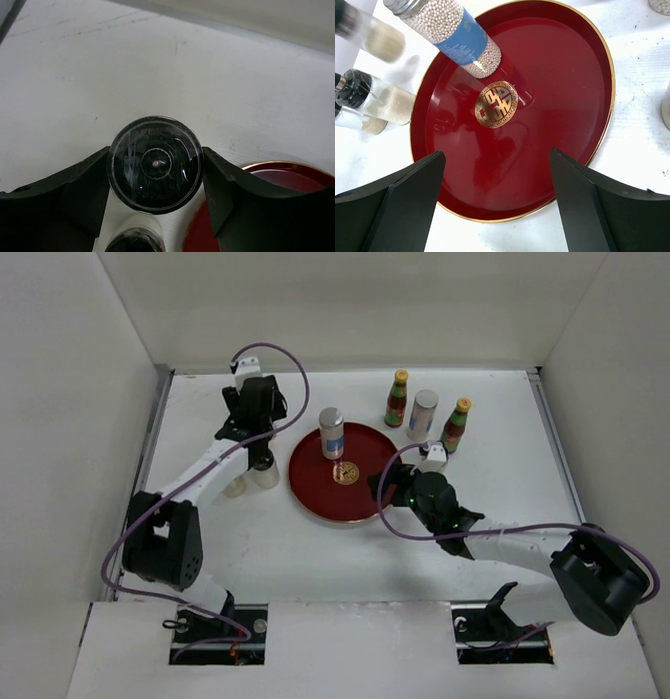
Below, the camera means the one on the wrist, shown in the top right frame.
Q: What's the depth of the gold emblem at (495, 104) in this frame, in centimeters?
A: 29.1 centimeters
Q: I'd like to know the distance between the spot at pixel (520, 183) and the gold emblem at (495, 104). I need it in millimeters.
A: 114 millimeters
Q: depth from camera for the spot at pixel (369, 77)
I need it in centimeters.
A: 31.8 centimeters
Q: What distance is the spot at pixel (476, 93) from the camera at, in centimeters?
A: 31.5 centimeters
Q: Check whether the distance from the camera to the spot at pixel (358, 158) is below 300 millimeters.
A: No
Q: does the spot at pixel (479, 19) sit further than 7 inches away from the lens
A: Yes
